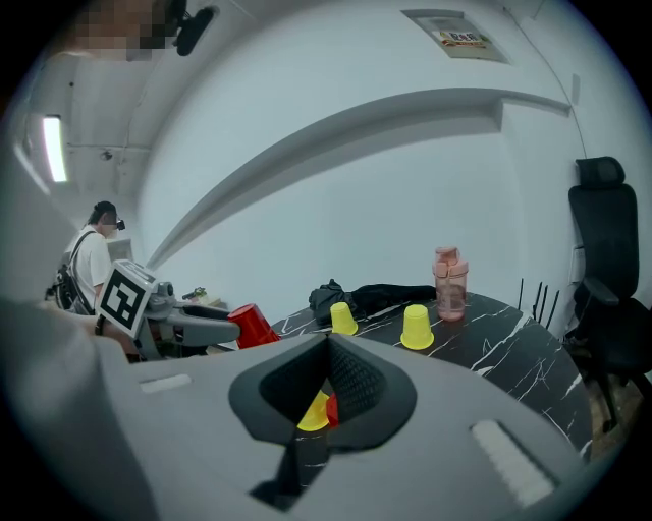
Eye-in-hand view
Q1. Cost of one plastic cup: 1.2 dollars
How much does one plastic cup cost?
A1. 1.2 dollars

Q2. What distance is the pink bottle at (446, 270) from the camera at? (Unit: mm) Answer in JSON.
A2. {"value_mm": 280}

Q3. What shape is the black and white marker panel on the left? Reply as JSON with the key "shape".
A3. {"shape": "square"}

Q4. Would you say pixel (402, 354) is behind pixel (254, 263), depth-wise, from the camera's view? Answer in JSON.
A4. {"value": false}

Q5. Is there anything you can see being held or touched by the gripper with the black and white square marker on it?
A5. Yes, a red cup is at the tip of that gripper.

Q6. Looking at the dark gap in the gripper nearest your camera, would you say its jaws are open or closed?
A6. It looks at least partly open, since yellow and red objects show through the gap.

